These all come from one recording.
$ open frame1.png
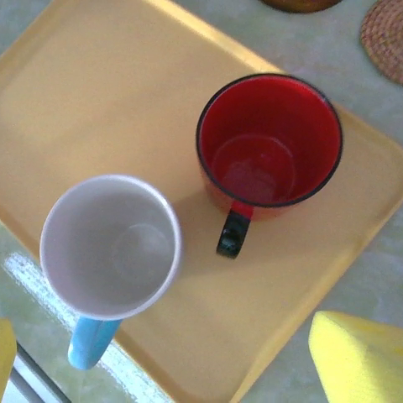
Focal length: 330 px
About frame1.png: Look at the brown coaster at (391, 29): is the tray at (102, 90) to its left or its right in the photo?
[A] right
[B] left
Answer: B
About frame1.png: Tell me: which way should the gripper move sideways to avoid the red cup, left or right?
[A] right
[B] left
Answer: B
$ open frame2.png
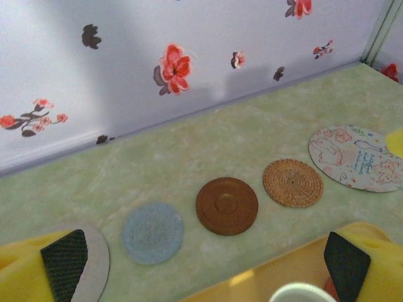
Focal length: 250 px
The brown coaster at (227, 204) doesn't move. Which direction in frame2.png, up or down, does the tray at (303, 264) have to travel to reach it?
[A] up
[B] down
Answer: A
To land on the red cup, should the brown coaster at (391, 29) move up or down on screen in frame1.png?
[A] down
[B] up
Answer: A
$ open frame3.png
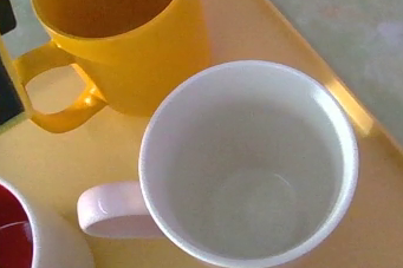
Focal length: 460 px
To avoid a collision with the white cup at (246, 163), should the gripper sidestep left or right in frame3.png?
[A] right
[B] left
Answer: B
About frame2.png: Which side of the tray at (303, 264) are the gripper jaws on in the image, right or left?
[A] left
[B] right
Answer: A
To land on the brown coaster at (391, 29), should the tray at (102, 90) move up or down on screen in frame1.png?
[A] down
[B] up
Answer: B
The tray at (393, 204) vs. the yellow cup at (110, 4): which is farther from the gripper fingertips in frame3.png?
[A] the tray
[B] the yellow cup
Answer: B
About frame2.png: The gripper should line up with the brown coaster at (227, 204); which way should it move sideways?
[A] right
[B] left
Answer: A
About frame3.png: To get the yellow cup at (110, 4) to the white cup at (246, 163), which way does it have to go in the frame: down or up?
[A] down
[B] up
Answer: A
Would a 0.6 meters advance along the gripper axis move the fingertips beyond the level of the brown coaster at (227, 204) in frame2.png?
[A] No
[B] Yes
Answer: B
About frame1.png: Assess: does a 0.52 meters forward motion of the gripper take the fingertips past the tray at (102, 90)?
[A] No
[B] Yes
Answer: B
